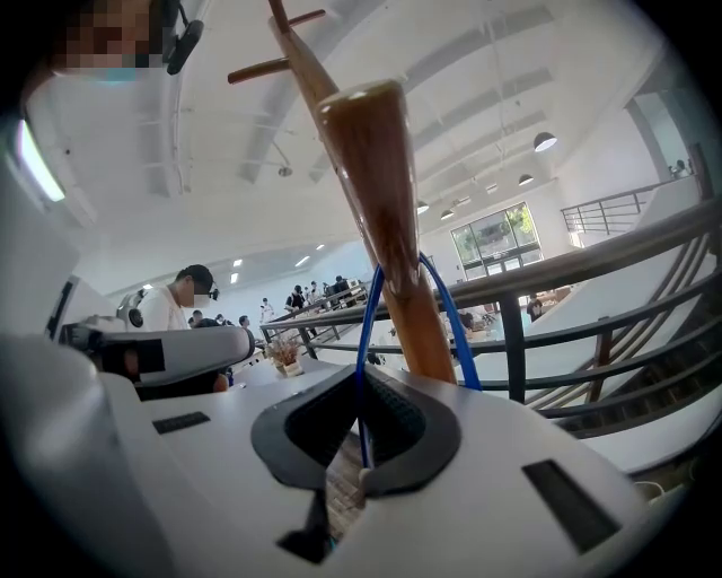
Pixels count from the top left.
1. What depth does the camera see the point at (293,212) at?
3.72 m
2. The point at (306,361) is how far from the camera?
1.10 m
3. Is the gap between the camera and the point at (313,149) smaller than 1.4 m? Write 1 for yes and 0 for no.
0
